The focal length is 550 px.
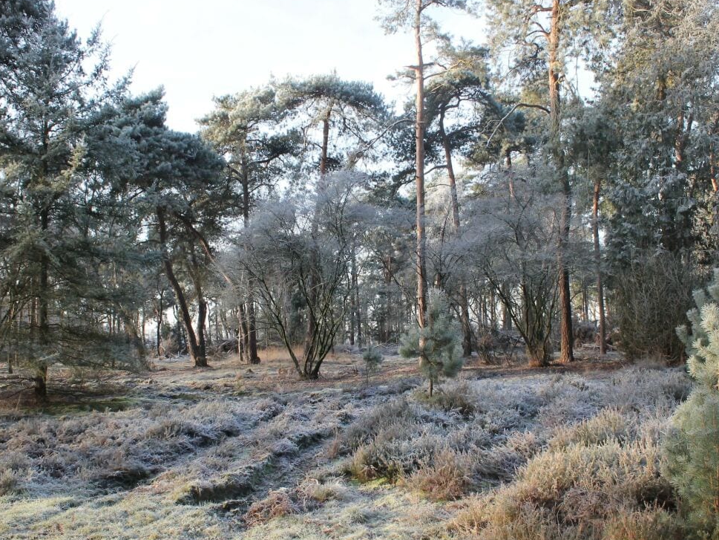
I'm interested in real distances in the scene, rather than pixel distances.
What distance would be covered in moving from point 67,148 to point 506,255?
37.3 ft

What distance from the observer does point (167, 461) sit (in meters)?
6.88

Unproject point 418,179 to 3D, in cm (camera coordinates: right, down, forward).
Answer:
(167, -256, 1593)

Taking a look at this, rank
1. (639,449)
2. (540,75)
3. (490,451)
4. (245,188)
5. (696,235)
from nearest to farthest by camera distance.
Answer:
(639,449) → (490,451) → (696,235) → (540,75) → (245,188)

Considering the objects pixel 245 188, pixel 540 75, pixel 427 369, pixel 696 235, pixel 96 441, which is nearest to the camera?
pixel 96 441

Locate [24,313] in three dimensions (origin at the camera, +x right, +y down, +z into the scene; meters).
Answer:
(-7.00, 0.92, 11.22)

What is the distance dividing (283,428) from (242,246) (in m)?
8.19

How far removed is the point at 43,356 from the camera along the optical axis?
10.3 metres

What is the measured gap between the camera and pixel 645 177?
16481mm

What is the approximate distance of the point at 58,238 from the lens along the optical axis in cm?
1063

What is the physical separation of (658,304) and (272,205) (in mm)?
10013

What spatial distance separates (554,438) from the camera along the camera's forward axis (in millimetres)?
5971

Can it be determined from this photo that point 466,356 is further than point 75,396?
Yes

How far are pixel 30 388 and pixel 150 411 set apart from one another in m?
3.84

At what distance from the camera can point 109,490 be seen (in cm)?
577

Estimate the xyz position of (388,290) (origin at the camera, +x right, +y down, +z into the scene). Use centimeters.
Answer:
(127, 94, 2481)

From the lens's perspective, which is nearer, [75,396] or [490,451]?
[490,451]

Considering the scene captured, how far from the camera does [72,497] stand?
213 inches

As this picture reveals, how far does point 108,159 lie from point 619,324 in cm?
1293

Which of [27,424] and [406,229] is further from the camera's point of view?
[406,229]

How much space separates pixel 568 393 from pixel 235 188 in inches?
706

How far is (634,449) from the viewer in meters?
5.13

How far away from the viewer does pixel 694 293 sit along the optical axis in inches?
316
